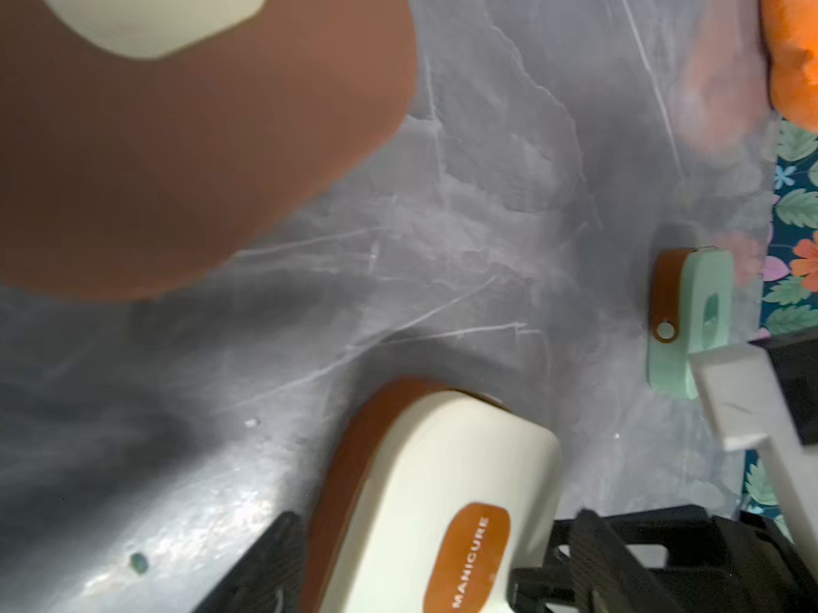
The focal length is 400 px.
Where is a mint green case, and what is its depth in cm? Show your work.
Pixel: (692, 315)
Opposite edges: (683, 398), (695, 248)
Apparent span = sqrt((695 - 683)**2 + (398 - 248)**2) = 150 px
Actual span ~ 10.5 cm
Distance from the camera = focal length * actual span / apparent span = 400 * 10.5 / 150 = 28.0 cm
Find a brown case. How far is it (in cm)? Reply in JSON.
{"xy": [106, 158], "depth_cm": 6.8}
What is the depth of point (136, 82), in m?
0.07
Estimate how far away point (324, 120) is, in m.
0.09
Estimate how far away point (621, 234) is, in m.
0.26
